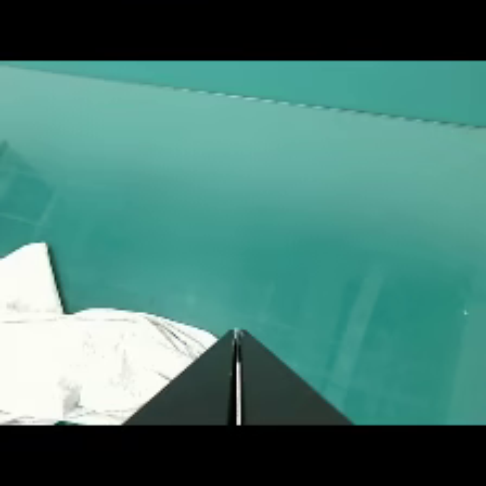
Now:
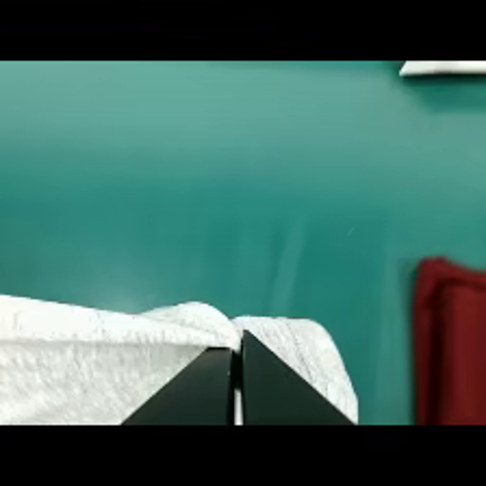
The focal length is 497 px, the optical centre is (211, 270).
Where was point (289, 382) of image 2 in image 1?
on the gripper
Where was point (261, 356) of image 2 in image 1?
on the gripper
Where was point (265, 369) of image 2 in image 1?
on the gripper
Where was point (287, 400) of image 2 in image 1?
on the gripper
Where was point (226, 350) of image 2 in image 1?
on the gripper
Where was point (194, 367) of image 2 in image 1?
on the gripper
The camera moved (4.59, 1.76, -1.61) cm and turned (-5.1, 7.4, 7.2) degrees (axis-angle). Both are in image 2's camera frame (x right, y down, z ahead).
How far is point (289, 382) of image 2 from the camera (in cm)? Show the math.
Match in image 1: it moves with the camera, so can't triangulate
Depth by eye ≈ 12.2 cm
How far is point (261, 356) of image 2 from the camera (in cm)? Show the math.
Match in image 1: it moves with the camera, so can't triangulate
Depth by eye ≈ 14.0 cm
